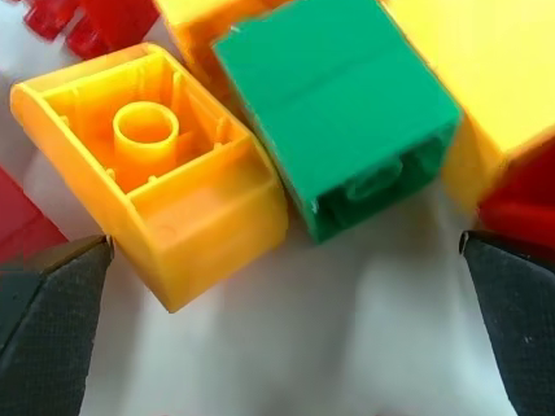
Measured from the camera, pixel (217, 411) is 0.104 m away.
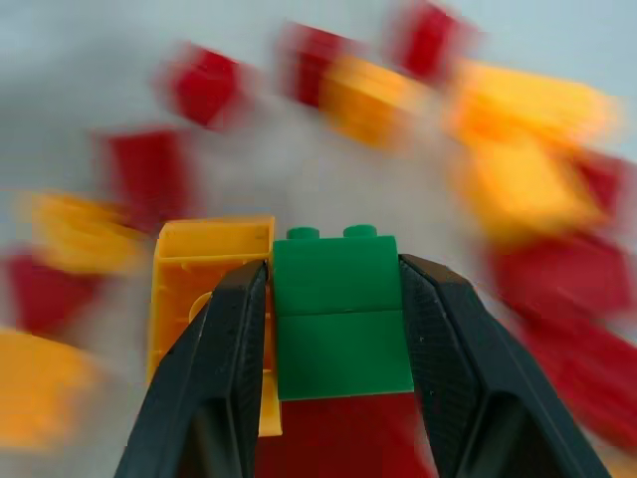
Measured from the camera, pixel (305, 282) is 0.095 m away.
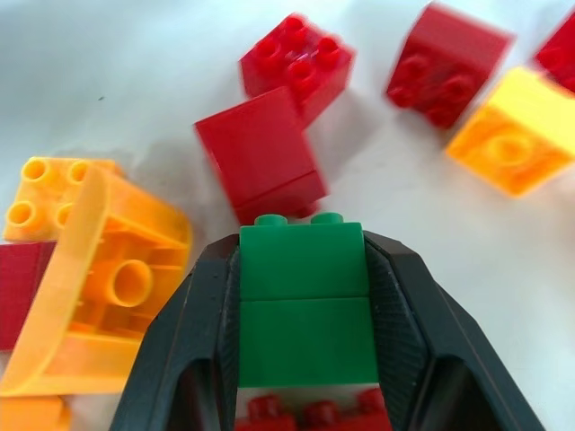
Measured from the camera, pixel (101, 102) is 0.153 m away.
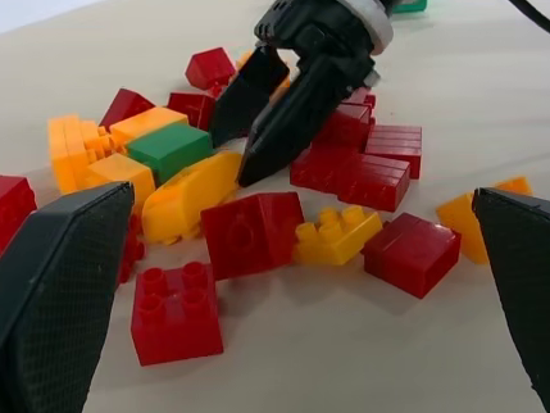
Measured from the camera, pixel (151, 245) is 0.250 m away.
